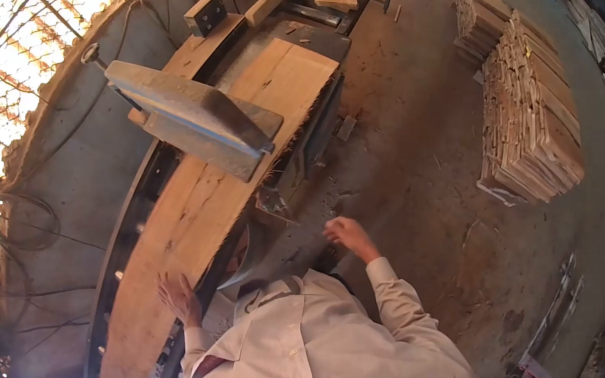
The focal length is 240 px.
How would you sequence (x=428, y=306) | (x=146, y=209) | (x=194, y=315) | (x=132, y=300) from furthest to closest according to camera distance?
(x=428, y=306), (x=146, y=209), (x=132, y=300), (x=194, y=315)

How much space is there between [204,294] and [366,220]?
47.60 inches

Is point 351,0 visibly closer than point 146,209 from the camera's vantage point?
No

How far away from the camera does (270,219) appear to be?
54.43 inches

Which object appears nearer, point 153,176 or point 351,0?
point 153,176

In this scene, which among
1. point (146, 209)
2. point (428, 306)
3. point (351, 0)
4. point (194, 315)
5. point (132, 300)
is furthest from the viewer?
point (428, 306)

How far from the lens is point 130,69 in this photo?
416 millimetres

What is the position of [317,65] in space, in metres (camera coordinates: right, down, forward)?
(0.057, -0.407, 0.731)

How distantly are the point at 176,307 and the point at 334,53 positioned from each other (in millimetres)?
960

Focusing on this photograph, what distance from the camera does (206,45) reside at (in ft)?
2.741

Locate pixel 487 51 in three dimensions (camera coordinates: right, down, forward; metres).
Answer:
(1.824, -1.307, 1.546)

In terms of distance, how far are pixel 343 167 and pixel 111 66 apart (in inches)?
57.88

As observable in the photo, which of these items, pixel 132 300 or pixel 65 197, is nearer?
pixel 132 300

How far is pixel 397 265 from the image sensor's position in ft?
5.087

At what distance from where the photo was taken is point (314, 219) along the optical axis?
5.054 feet

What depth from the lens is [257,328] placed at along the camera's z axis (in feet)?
1.056

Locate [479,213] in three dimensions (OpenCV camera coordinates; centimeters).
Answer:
(143.3, 19.2, 156.7)

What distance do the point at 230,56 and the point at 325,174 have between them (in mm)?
1050

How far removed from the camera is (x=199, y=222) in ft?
2.074

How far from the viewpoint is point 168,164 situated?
79.3cm

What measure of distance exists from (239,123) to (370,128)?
1408 millimetres

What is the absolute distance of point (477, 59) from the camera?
1.750m

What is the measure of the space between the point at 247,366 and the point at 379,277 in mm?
395
